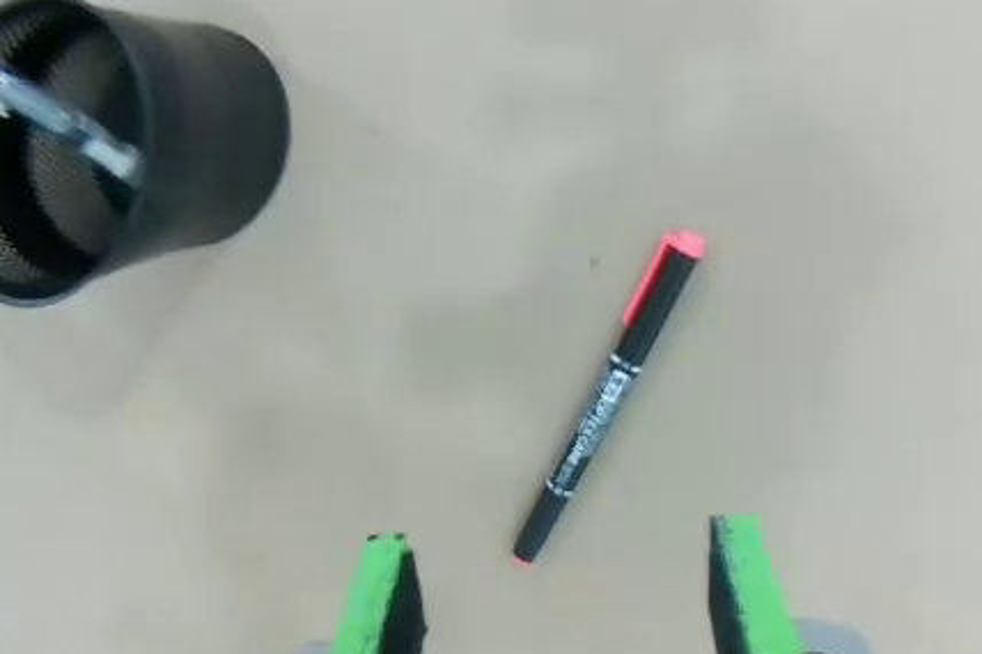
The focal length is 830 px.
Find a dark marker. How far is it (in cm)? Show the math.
Position in the image: (609, 402)
Edge pixels: (516, 555), (690, 232)
Size in pixels = √((690 − 516)² + (555 − 232)²) = 367 px
True size ≈ 13.0 cm
Distance from the camera = focal length × true size ÷ size in pixels = 830 × 13.0 ÷ 367 = 29.4 cm
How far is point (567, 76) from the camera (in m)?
0.26
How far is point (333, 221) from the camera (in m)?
0.27
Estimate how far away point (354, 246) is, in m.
0.28
